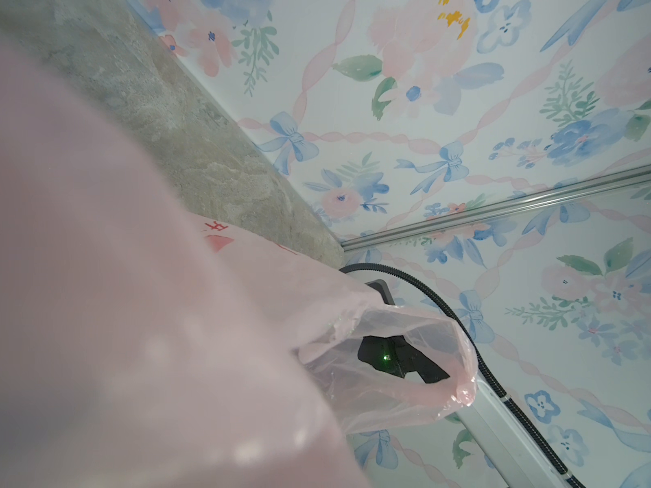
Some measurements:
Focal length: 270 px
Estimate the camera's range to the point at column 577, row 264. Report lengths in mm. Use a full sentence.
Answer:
The camera sees the point at column 577, row 264 at a depth of 772mm.
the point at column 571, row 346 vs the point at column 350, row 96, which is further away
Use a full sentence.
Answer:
Given the point at column 571, row 346 and the point at column 350, row 96, the farther one from the lens is the point at column 571, row 346.
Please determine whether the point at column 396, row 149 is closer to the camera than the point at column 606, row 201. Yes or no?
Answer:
Yes.
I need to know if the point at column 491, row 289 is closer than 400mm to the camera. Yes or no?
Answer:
No.
